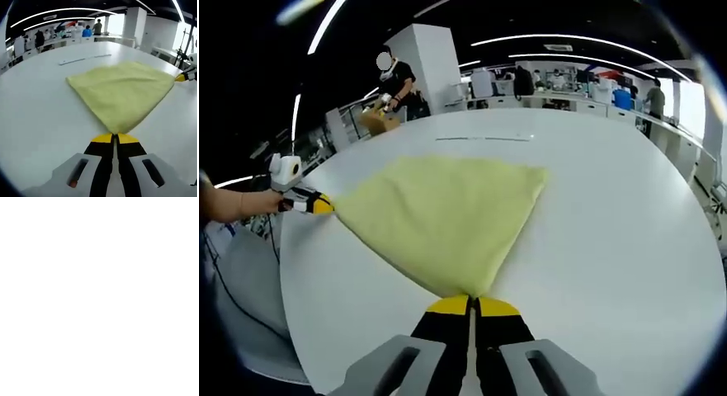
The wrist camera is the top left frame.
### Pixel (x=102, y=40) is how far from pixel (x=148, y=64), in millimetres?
3184 mm

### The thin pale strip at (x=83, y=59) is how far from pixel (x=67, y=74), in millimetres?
163 mm

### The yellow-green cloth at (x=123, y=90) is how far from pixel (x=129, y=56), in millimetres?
364 mm

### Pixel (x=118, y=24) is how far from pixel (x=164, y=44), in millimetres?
2998 mm

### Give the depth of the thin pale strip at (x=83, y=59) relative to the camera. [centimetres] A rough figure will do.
39 cm

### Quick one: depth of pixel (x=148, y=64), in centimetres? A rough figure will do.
38 cm

